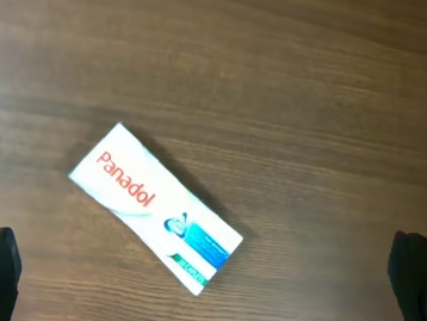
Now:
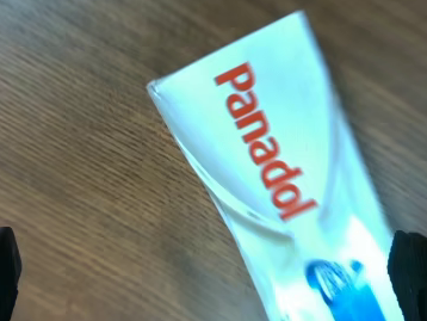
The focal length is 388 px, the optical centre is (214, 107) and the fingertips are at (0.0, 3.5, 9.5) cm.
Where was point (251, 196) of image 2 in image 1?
[127, 202]
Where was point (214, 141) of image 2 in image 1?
[103, 186]
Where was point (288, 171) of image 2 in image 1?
[138, 186]
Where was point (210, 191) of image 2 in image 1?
[109, 209]
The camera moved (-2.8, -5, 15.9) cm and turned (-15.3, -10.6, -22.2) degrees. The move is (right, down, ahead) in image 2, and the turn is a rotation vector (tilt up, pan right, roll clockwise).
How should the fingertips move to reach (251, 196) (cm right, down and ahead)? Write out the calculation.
In image 1: (127, 202)
Lens distortion: small
Without the rotation = (127, 202) rotated by (15.3, 10.6, 22.2) degrees = (191, 73)
Disparity in y = 73 - 196 = -123 px
Pixels from centre = 73 - 107 = -34 px
Depth = (focal length * move down - pixels from centre * move ahead) / disparity = (388 * (-5) - (-34) * 15.9) / (-123) = (-1940 - (-540.6)) / (-123) = -1399.4 / (-123) = 11.4 cm
Right of the camera = (x - centre x) * depth / focal length = (251 - 214) * 11.4 / 388 = 1.1 cm
Down from the camera = (y - centre y) * depth / focal length = (196 - 107) * 11.4 / 388 = 2.6 cm
From the fingertips = (right, down, depth) - fingertips = (1.1, 2.6, 11.4) - (0.0, 3.5, 9.5) = (1.1, -0.9, 1.9) cm
Between the fingers? no
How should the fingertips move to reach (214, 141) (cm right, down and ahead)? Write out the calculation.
In image 1: (103, 186)
Lens distortion: small
Without the rotation = (103, 186) rotated by (15.3, 10.6, 22.2) degrees = (176, 50)
Disparity in y = 50 - 141 = -91 px
Pixels from centre = 50 - 107 = -57 px
Depth = (focal length * move down - pixels from centre * move ahead) / disparity = (388 * (-5) - (-57) * 15.9) / (-91) = (-1940 - (-906.3)) / (-91) = -1033.7 / (-91) = 11.4 cm
Right of the camera = (x - centre x) * depth / focal length = (214 - 214) * 11.4 / 388 = 0.0 cm
Down from the camera = (y - centre y) * depth / focal length = (141 - 107) * 11.4 / 388 = 1.0 cm
From the fingertips = (right, down, depth) - fingertips = (0.0, 1.0, 11.4) - (0.0, 3.5, 9.5) = (0.0, -2.5, 1.9) cm
Between the fingers? no
